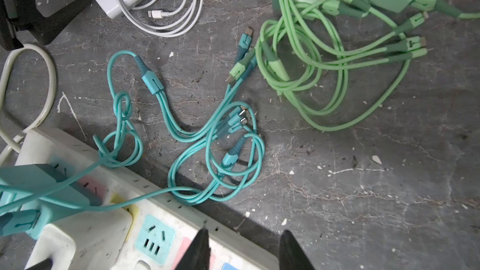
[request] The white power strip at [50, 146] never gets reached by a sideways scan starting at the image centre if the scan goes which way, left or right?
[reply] Right
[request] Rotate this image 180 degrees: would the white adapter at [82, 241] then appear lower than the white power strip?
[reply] No
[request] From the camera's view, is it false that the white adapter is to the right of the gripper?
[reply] Yes
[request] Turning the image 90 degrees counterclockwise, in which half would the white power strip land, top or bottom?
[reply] Bottom
